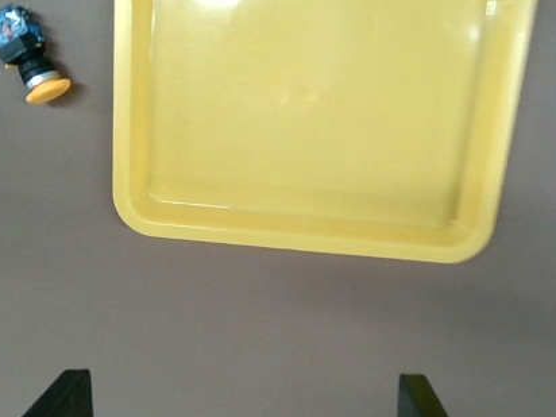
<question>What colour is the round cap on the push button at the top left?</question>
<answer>Orange-yellow.</answer>
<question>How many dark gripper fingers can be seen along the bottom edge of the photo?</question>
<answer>There are two dark gripper fingers.</answer>
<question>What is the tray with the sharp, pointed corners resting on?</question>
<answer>The tray's visible corners are rounded, not sharp and pointed, and it is resting on a plain grey surface.</answer>
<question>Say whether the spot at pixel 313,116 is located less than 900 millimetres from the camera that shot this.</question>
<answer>Yep</answer>
